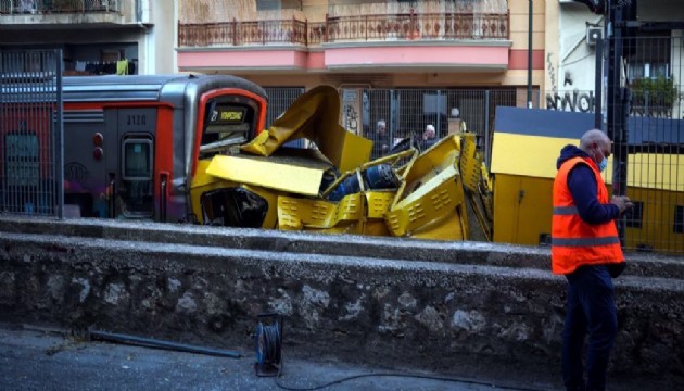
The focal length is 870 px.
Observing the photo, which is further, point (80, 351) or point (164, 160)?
point (164, 160)

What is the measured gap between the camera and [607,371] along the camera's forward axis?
17.9ft

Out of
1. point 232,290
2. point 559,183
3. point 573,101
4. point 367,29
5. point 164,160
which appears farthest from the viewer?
point 367,29

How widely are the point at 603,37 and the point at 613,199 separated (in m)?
1.91

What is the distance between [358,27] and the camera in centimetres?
2358

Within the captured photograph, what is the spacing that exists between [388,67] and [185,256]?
57.7ft

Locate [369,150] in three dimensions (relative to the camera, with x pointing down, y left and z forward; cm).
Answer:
(-54, -33, 1045)

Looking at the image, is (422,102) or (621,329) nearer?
(621,329)

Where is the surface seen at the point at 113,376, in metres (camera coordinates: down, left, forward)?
(1.19, 1.51, 5.75)

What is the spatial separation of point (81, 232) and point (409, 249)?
8.99 feet

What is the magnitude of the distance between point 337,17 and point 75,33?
8520mm

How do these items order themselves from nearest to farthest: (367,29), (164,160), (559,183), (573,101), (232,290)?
(559,183), (232,290), (164,160), (573,101), (367,29)

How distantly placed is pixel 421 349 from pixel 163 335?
191 cm

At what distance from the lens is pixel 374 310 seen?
19.2 feet

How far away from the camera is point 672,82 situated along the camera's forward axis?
6148 mm

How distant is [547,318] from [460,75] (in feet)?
60.7

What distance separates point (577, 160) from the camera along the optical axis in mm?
5102

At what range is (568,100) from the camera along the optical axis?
639 inches

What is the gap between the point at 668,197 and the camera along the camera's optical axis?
6379mm

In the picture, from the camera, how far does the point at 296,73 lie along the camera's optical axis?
25.2m

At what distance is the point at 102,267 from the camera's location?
650 centimetres

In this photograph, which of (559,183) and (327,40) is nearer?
(559,183)

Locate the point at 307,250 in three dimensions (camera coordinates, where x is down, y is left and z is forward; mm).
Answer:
(405, 252, 6422)
